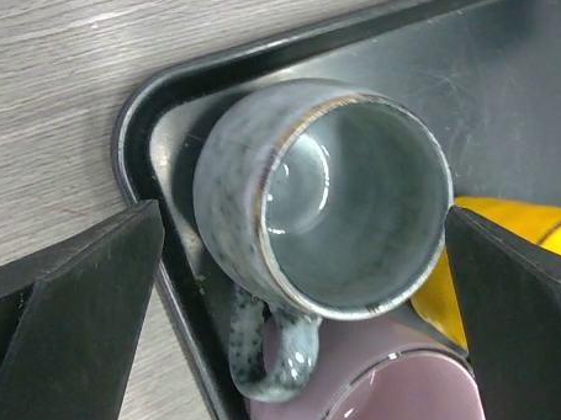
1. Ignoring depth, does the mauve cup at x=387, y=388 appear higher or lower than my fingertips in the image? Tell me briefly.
In the image, the mauve cup at x=387, y=388 appears lower than the fingertips.
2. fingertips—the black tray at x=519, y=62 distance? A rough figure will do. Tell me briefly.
About 0.23 metres straight-line.
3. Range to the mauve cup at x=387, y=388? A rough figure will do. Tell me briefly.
0.25 metres.
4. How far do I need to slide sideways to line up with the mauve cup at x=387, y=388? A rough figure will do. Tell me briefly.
Something like 0.04 metres right.
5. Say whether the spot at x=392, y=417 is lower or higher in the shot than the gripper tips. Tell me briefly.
In the shot, the spot at x=392, y=417 appears lower than the gripper tips.
